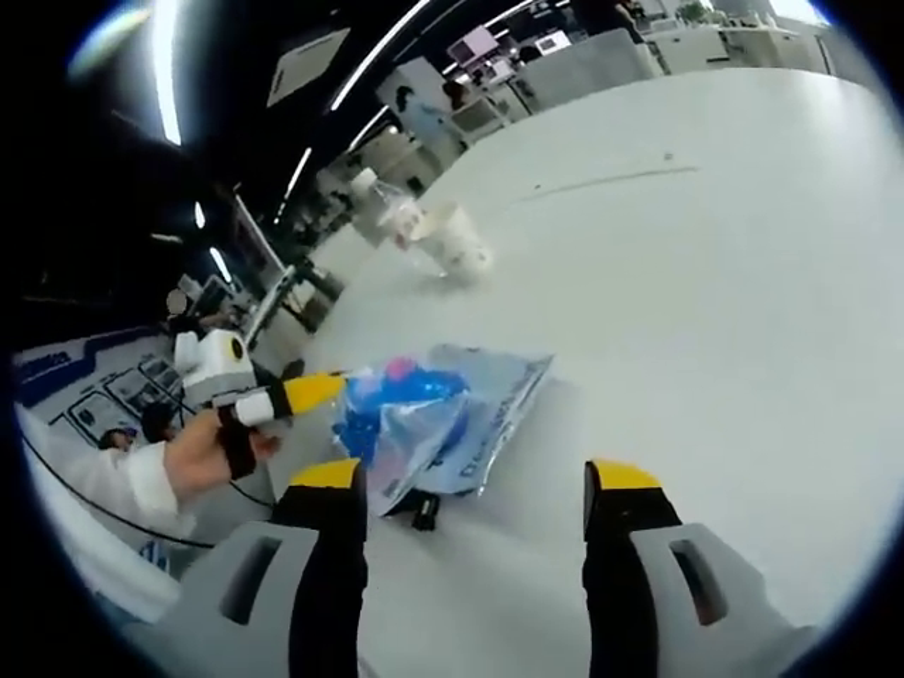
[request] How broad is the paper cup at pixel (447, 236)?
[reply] About 2.3 in
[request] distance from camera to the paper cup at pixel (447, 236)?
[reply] About 11.8 in
